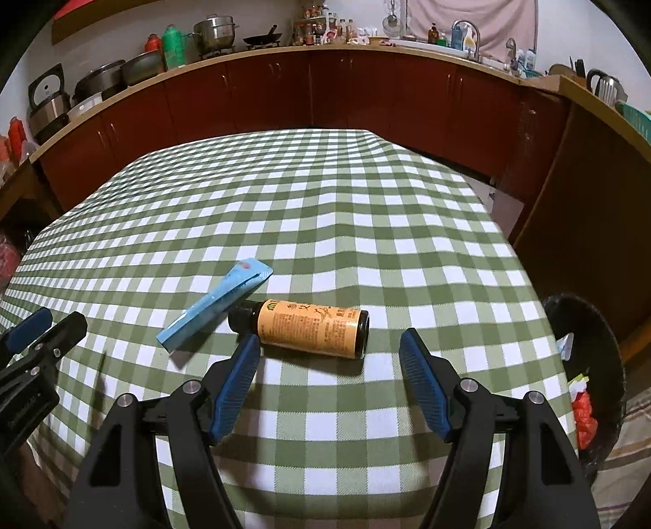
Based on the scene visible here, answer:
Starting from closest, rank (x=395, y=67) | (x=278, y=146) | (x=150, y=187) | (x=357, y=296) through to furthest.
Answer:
1. (x=357, y=296)
2. (x=150, y=187)
3. (x=278, y=146)
4. (x=395, y=67)

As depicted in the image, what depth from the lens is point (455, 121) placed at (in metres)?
1.197

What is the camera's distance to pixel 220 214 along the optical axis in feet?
0.686

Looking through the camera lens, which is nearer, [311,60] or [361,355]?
[361,355]

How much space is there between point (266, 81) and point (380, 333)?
5.470ft

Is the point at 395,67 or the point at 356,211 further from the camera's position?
the point at 395,67

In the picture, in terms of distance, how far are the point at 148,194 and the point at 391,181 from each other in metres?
0.298

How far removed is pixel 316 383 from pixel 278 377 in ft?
0.065

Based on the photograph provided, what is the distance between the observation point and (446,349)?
0.118 m

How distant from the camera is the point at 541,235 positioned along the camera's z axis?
40.6 cm

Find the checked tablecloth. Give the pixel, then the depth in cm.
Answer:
(347, 226), 18.3 cm

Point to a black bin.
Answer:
(589,366)

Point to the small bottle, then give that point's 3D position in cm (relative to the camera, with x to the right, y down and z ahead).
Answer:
(306,328), at (-0.9, 2.9, 11.0)

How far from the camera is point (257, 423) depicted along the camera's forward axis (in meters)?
0.101

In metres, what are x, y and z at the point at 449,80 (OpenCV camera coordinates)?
(0.700, -1.066, 1.025)

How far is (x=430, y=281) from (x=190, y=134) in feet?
4.475

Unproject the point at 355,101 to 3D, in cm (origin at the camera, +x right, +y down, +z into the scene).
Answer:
(20.2, -113.0, 147.0)

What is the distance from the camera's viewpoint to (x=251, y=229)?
0.193 metres

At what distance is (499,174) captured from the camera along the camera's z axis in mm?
1251

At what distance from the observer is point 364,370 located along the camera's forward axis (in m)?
0.114

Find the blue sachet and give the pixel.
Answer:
[215, 308]
